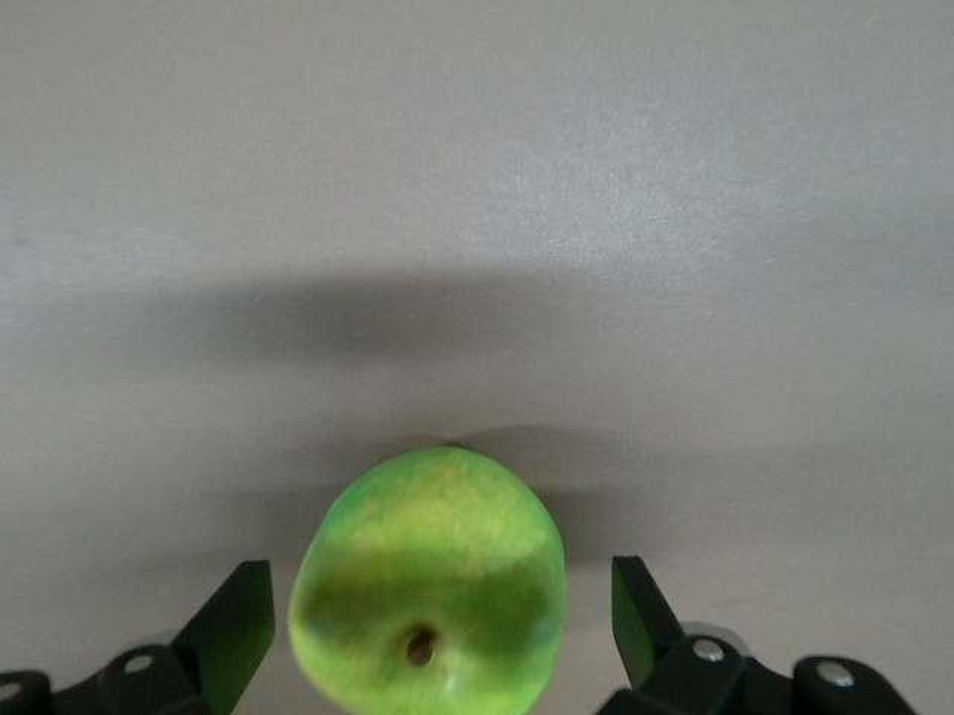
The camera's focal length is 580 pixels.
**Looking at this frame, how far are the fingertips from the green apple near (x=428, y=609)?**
2cm

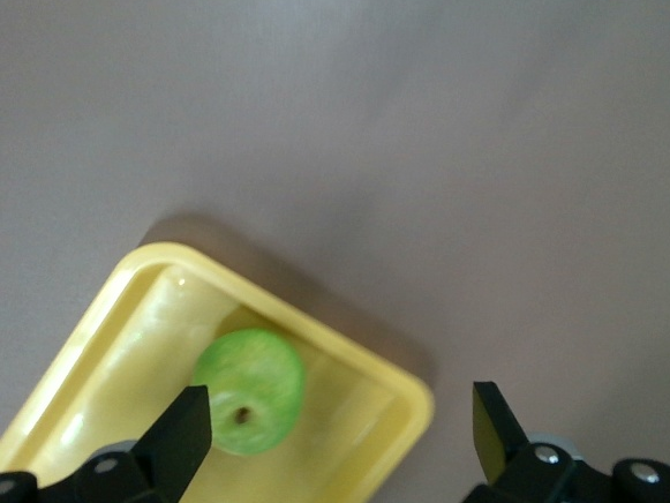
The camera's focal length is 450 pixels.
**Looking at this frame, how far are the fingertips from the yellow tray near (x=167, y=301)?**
21cm

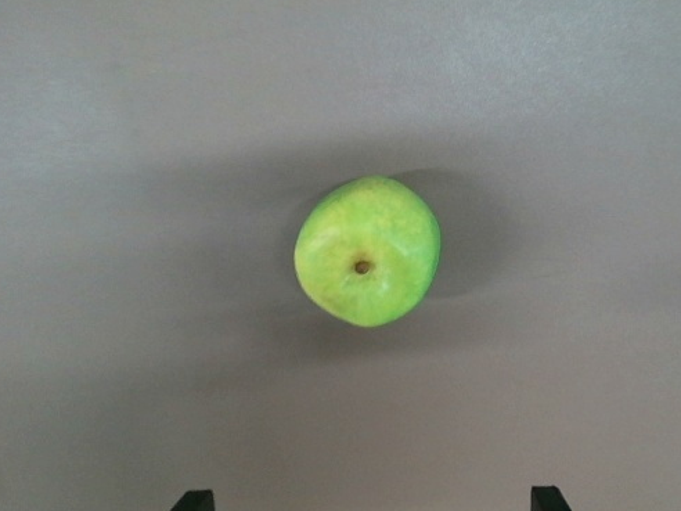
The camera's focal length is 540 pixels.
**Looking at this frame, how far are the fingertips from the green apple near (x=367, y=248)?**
14cm

